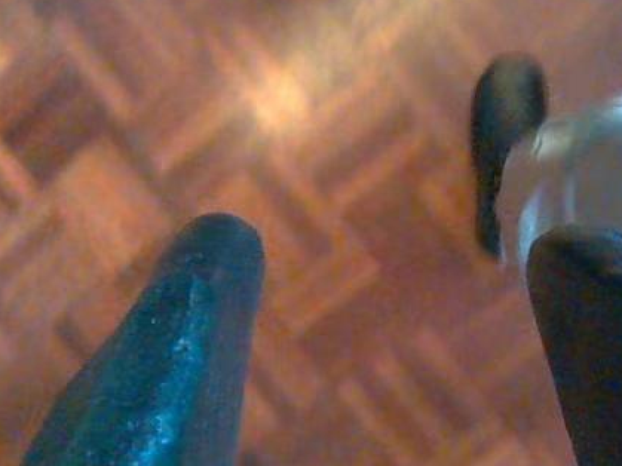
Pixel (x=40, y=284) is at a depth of 71cm.
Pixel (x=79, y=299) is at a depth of 71cm.
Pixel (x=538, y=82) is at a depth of 58cm.
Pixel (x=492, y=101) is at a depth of 58cm.
